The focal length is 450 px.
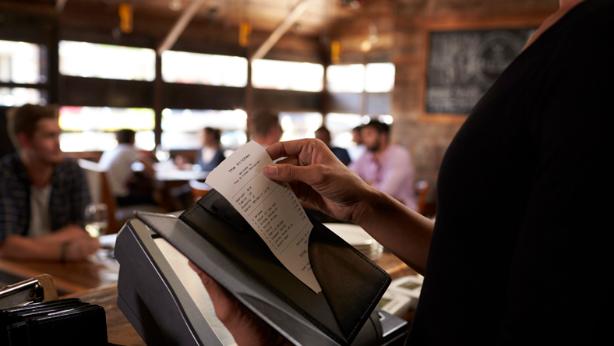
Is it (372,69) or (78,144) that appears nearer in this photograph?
(78,144)

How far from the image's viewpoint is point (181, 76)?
718 cm

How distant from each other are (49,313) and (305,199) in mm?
500

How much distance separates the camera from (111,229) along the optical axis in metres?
4.21

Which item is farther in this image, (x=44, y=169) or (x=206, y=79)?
(x=206, y=79)

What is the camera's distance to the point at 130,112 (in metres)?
6.70

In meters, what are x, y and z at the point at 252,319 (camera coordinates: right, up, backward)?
(-0.08, -0.21, -0.66)

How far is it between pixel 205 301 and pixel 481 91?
551cm

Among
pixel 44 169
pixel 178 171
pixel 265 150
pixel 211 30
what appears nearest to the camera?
pixel 265 150

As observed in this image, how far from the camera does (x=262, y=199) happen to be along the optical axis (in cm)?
66

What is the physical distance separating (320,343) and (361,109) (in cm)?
799

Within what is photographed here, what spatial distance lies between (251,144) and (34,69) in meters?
6.15

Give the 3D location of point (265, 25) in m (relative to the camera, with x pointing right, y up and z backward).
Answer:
(-0.72, 2.54, -7.82)

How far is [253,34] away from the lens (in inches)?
306

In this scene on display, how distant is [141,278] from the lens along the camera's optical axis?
70cm

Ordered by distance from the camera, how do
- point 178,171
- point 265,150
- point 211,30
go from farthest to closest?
point 211,30
point 178,171
point 265,150

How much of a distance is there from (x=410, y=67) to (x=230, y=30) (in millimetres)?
3245

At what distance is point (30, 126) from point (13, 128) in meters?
0.17

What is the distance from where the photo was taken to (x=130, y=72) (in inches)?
261

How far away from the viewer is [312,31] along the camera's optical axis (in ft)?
27.8

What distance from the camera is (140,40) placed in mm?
6641

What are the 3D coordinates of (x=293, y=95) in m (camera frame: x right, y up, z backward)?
(-0.26, 1.47, -8.62)

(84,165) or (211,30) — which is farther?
(211,30)
